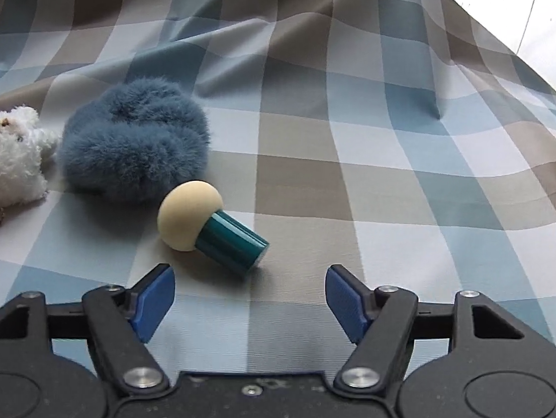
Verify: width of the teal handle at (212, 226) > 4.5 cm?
Nope
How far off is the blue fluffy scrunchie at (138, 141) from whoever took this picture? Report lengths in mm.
About 193 mm
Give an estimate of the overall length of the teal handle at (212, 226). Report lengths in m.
About 0.031 m
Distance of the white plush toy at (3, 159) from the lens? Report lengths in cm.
About 18.3 cm
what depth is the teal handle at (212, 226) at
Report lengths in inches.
About 6.8 in
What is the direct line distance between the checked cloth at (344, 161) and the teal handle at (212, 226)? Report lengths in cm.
About 13.8 cm
